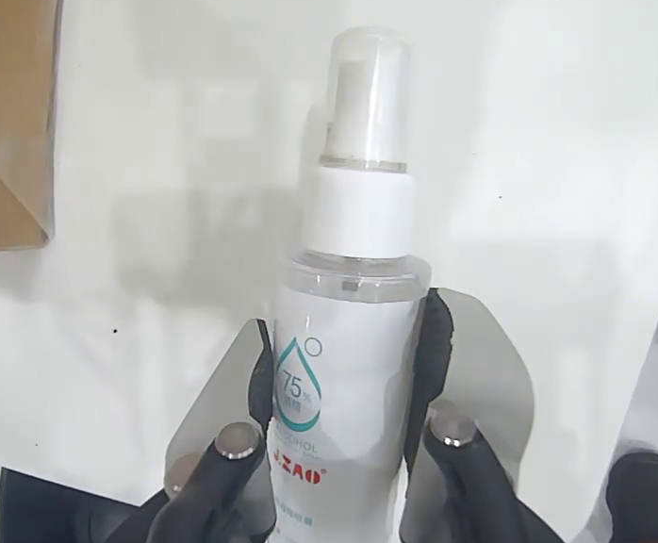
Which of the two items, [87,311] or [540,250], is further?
[87,311]

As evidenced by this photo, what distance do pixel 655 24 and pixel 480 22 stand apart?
0.054 meters

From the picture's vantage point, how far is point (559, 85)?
147mm

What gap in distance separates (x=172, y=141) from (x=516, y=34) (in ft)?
0.407

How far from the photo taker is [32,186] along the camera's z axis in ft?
0.581

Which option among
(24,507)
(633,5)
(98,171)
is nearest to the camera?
(633,5)

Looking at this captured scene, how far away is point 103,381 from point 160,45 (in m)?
0.132

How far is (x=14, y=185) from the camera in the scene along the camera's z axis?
170mm

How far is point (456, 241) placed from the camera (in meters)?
0.154

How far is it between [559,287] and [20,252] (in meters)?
0.207

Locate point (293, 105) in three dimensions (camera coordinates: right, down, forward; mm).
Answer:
(-13, -57, 167)

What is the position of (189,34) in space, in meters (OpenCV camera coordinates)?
(-0.051, -0.084, 0.175)

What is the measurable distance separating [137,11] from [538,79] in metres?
0.146

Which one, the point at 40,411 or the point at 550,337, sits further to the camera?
the point at 40,411

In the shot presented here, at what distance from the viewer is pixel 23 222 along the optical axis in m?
0.175

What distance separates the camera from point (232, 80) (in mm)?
171

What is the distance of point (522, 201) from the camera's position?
15.0 centimetres

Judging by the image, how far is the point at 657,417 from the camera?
677mm

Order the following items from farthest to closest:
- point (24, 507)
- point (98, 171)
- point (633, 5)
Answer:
point (24, 507), point (98, 171), point (633, 5)

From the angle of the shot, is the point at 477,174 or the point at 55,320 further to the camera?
the point at 55,320

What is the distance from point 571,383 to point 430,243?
2.69 inches

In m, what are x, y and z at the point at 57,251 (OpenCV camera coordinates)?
(-0.109, -0.007, 0.185)

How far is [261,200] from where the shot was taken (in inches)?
6.65
